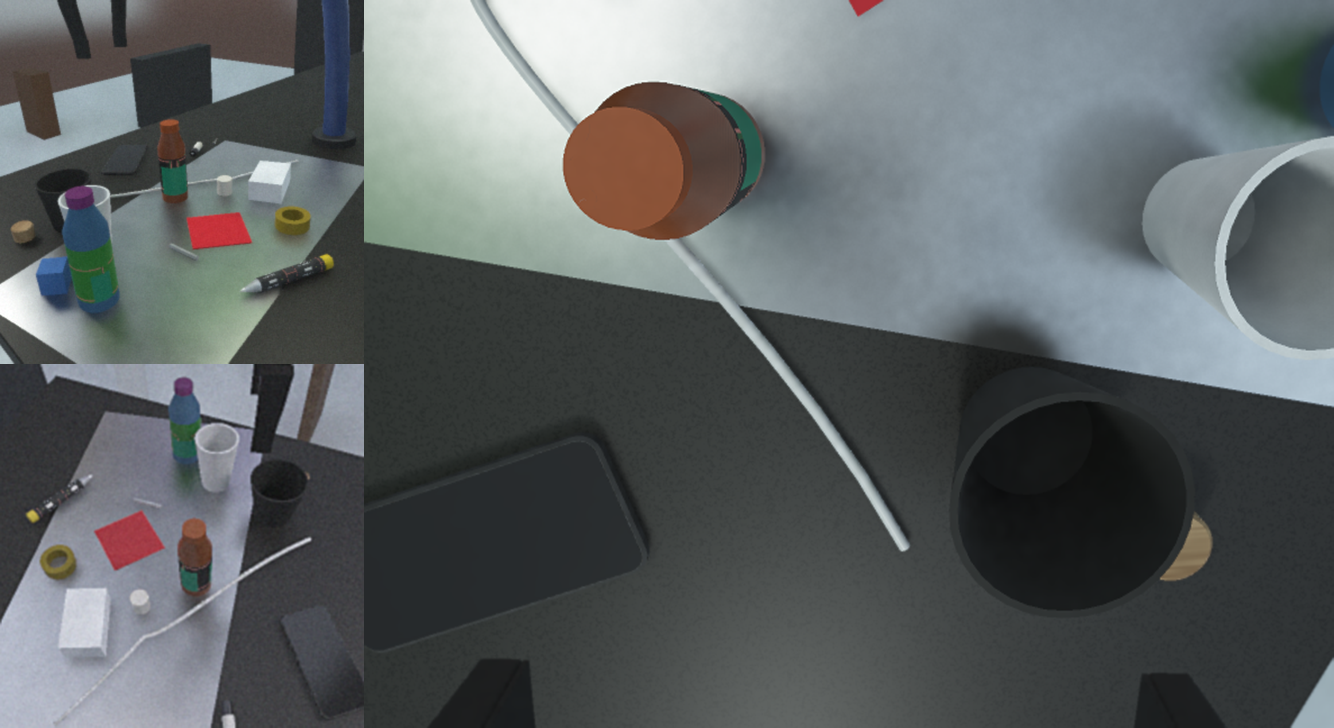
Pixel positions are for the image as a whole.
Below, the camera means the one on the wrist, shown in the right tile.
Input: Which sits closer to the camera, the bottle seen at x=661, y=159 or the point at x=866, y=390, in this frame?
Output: The closer one is the bottle seen at x=661, y=159.
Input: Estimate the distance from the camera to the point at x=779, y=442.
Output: Somewhere near 379 mm.
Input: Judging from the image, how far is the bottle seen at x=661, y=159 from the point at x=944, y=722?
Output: They're about 314 mm apart.
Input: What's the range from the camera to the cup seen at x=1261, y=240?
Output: Estimated at 342 mm.
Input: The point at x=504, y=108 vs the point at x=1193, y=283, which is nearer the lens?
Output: The point at x=1193, y=283, by the look of it.
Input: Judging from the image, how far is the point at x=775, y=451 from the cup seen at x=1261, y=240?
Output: Estimated: 216 mm.
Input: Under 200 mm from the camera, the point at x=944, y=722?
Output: no
